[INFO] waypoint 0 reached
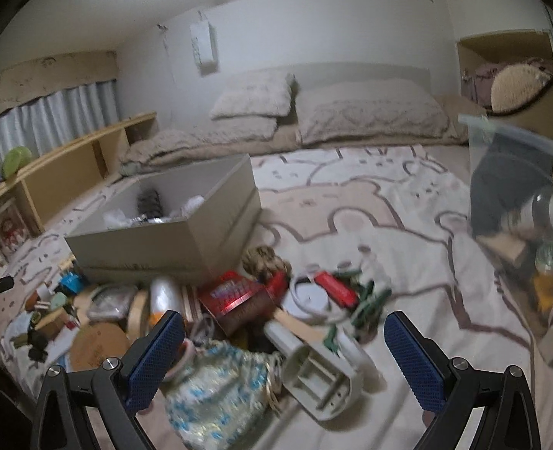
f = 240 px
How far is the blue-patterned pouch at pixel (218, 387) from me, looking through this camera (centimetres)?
around 16.2 centimeters

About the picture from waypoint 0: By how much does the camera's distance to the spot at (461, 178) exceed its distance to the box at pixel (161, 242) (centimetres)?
around 21.4 centimeters

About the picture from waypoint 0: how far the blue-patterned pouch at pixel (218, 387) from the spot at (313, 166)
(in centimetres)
around 64.7 centimeters

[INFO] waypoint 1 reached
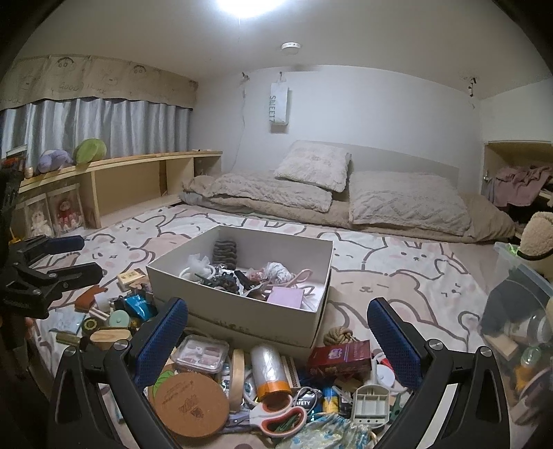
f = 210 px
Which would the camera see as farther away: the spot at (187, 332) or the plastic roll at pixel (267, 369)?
the spot at (187, 332)

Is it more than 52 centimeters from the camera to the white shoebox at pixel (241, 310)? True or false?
false

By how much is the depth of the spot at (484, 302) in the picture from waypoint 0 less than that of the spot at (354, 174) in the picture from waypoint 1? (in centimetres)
98.8 centimeters

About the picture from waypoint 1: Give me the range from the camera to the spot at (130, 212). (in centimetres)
around 92.1 centimeters

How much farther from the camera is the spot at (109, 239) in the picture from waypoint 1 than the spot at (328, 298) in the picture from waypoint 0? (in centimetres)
37.8 centimeters

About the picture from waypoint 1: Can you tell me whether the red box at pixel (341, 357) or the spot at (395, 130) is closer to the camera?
the red box at pixel (341, 357)

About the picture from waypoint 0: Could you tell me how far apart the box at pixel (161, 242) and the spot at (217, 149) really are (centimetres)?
around 79.8 centimeters

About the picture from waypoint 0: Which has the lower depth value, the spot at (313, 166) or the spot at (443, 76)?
the spot at (313, 166)

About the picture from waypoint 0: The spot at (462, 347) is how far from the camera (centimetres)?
around 15.1 centimeters

